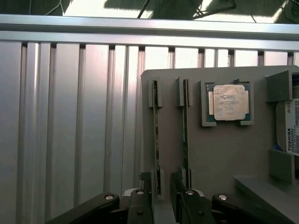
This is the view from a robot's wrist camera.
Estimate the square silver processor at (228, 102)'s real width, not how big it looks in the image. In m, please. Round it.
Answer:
0.04 metres
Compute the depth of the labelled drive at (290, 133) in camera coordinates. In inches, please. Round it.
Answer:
8 inches
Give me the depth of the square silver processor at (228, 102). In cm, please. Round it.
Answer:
22 centimetres
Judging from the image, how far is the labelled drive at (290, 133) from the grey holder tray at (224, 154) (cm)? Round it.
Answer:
8 centimetres
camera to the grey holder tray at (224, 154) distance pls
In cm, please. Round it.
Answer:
24 centimetres
